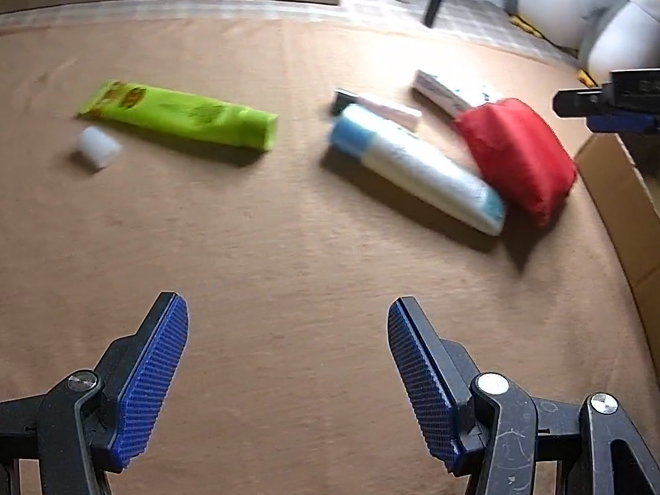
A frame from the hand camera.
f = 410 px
(1) What width must the gripper clear to close on the blue cap @ (357, 125) in centimetres? Roughly is fine.
Solution: Approximately 3 cm.
(2) Compute the depth of the red bag in camera coordinates. [centimetres] Roughly is fine.
Solution: 26 cm from the camera.
(3) Give me the range from the camera to the green tube. [centimetres] Roughly is fine.
Solution: 29 cm.
(4) Estimate depth: the blue cap @ (357, 125). [centimetres] Roughly is fine.
Solution: It's roughly 28 cm from the lens.
